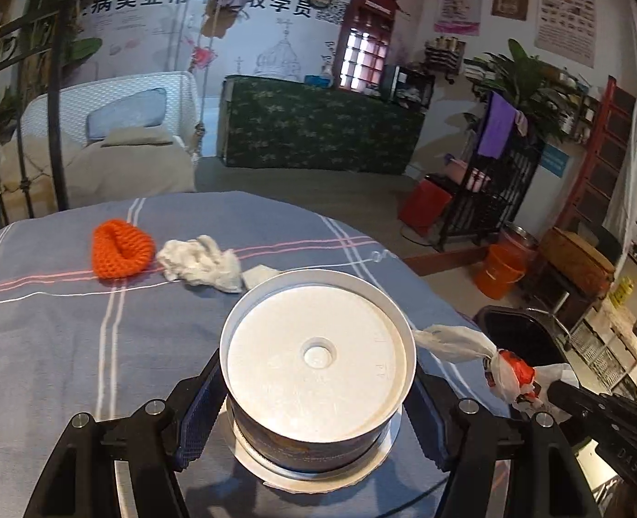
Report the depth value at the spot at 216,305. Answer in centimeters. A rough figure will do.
28 centimeters
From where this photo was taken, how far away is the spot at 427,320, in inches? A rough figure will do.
12 inches
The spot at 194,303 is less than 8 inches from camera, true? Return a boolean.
False
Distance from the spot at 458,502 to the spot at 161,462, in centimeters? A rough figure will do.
7 centimeters
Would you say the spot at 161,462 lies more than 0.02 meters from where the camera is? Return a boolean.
True
